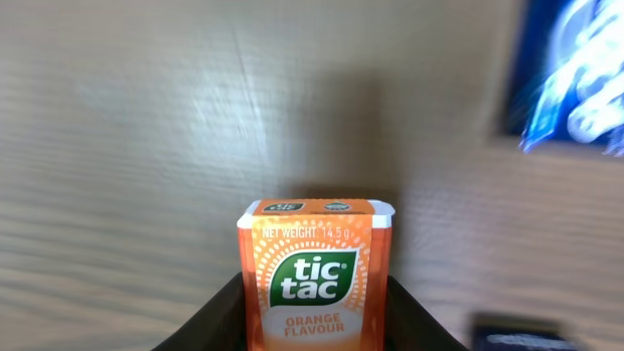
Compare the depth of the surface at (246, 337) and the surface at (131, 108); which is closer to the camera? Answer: the surface at (246, 337)
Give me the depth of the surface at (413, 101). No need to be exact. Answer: 13 cm
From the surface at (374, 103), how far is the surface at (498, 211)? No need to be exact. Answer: 7 cm
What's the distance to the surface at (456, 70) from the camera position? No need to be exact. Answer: 13 cm
